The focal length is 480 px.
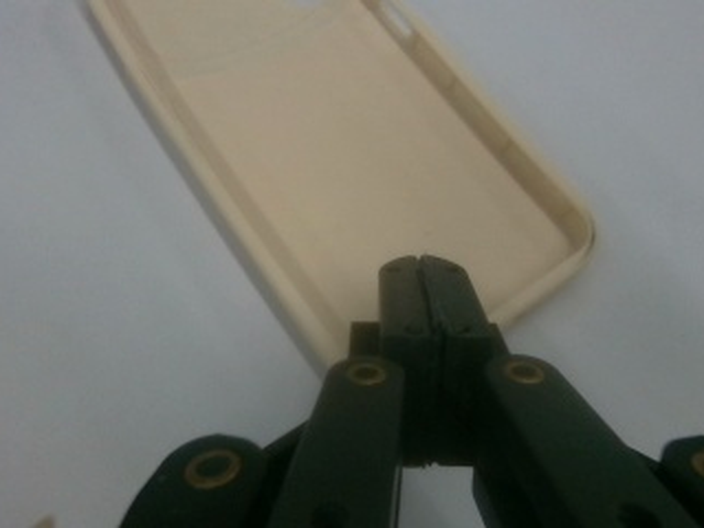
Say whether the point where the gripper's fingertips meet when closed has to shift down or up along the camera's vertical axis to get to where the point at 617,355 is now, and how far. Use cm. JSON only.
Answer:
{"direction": "down", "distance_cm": 1.8}

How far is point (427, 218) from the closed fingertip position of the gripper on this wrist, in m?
0.03

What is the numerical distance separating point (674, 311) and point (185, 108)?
152 millimetres

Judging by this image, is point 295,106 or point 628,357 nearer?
point 628,357

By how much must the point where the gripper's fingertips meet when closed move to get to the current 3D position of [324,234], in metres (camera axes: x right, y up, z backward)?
(-0.022, 0.015, -0.020)

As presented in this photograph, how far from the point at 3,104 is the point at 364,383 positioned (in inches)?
5.59

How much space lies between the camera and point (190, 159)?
0.455 ft

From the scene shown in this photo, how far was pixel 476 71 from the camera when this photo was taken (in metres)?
0.15

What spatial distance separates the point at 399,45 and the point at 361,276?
0.267ft

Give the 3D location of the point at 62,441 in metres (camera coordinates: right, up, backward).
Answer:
(-0.066, -0.041, -0.112)

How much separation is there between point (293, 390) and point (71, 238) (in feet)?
0.23

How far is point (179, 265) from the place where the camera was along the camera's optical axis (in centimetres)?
12.8

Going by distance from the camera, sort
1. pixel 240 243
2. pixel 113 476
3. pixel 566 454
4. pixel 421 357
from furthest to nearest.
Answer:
pixel 240 243, pixel 113 476, pixel 421 357, pixel 566 454

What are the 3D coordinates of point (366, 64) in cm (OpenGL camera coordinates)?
(0.5, 6.4, -15.3)

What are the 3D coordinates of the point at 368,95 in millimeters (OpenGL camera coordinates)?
(5, 52, -149)

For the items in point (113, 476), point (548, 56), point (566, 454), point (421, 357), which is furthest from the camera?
point (548, 56)

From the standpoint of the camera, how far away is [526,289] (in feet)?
0.42

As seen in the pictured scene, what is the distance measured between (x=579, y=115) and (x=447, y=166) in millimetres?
50

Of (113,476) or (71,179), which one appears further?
(71,179)

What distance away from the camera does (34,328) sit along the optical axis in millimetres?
121

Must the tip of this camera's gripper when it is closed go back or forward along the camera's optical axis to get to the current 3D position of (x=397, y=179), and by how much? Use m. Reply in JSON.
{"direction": "forward", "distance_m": 0.027}

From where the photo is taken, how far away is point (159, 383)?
0.386 ft

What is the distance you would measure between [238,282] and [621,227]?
0.363 ft

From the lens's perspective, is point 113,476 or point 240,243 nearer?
point 113,476

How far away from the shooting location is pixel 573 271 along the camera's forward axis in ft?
0.43

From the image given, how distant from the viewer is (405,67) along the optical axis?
0.503 feet

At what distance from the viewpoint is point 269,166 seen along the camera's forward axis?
139 mm
